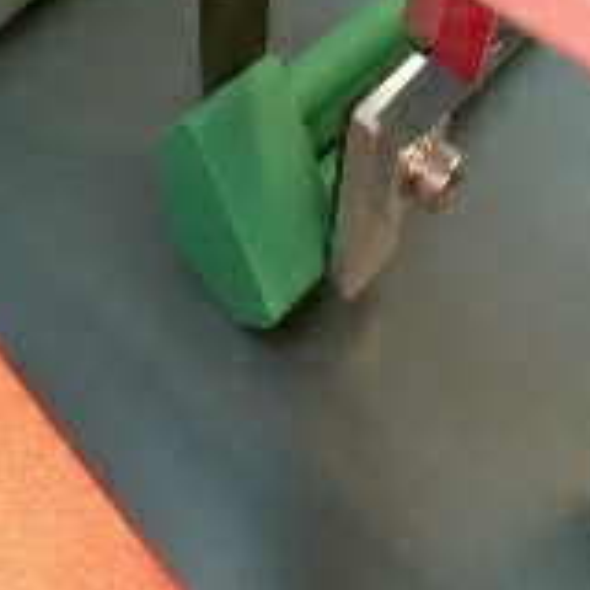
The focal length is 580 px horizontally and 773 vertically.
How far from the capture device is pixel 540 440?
135 millimetres

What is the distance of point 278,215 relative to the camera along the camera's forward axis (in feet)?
0.421

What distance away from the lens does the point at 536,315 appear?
0.151 meters

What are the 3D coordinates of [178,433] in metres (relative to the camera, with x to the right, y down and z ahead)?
(-0.027, 0.024, 0.133)

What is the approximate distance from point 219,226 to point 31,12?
0.130 meters

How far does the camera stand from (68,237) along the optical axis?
158 millimetres

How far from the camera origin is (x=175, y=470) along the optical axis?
0.129 meters

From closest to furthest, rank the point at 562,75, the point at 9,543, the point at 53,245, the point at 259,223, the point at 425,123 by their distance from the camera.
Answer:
1. the point at 9,543
2. the point at 425,123
3. the point at 259,223
4. the point at 53,245
5. the point at 562,75

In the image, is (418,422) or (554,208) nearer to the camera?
(418,422)

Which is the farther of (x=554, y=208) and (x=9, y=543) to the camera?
(x=554, y=208)

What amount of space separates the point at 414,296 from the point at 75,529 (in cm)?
10.2

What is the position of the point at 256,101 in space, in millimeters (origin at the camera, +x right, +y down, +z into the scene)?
(-9, -32, 127)

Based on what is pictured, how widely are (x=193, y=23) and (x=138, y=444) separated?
7.2cm

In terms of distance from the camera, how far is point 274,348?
0.144 m

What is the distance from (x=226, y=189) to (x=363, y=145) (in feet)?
0.101

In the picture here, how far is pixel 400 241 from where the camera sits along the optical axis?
16.1 cm

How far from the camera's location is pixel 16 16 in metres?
0.197

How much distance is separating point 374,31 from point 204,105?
2.36 inches

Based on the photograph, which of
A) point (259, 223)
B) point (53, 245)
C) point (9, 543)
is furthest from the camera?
point (53, 245)

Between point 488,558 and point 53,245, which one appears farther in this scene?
point 53,245

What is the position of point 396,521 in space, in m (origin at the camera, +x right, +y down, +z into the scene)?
(0.022, 0.037, 0.125)

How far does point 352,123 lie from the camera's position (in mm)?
108

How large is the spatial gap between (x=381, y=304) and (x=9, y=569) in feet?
0.337
